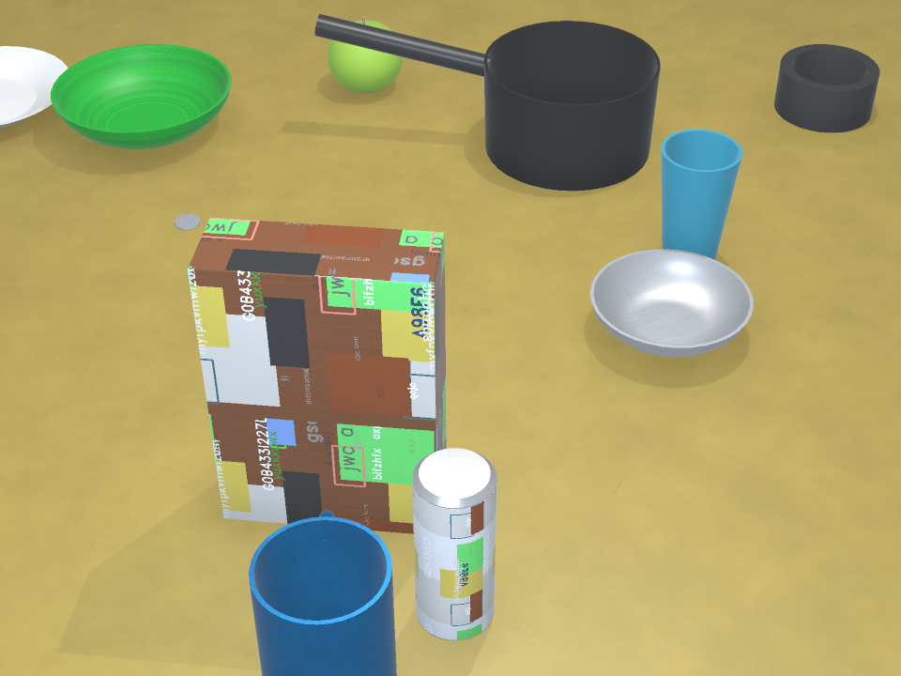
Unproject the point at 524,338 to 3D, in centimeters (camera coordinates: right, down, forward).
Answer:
(6.2, 0.0, 121.8)

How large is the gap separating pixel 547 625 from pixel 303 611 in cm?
16.6

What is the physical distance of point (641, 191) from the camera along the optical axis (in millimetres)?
1392

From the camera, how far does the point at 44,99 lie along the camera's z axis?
151.4 centimetres

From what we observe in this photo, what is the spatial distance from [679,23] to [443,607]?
0.94 meters

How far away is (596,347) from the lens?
1.21m

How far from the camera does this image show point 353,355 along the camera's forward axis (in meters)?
0.94

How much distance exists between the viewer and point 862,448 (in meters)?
1.11

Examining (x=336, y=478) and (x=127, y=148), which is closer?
(x=336, y=478)

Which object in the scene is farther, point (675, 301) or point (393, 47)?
point (393, 47)

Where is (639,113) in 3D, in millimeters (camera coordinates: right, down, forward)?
(179, -212, 1367)

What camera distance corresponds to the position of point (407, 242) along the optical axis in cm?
93.4

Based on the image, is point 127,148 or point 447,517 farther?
point 127,148

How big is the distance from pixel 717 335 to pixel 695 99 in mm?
408

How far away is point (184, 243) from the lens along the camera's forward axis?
1.33 metres

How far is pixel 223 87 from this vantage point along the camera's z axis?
1484mm

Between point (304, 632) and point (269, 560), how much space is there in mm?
70
